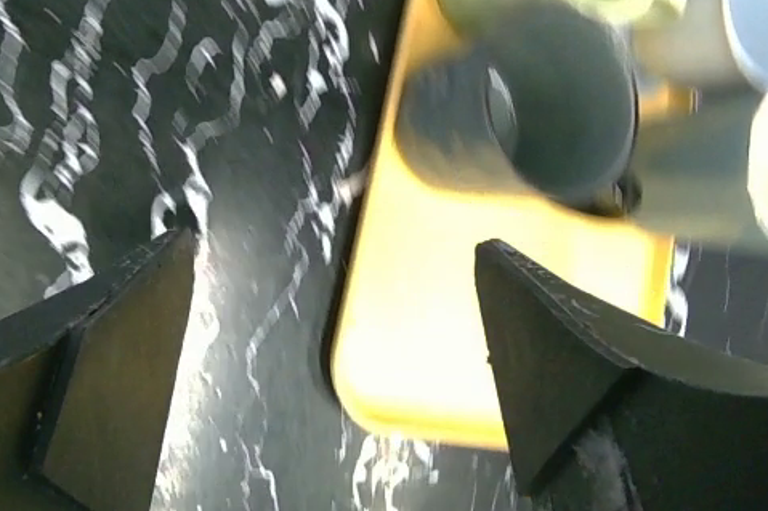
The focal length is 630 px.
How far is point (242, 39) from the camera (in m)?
0.309
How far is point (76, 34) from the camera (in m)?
0.277
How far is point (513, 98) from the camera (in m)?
0.356
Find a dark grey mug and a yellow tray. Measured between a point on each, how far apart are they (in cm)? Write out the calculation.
Dark grey mug: at (533, 109), depth ~ 34.6 cm
Yellow tray: at (412, 374), depth ~ 33.4 cm
Gap in the image plane ~ 15.8 cm
Depth gap = 34.6 - 33.4 = 1.2 cm
Straight-line distance = sqrt(gap in the image plane**2 + depth gap**2) = sqrt(15.8**2 + 1.2**2) = 15.8 cm
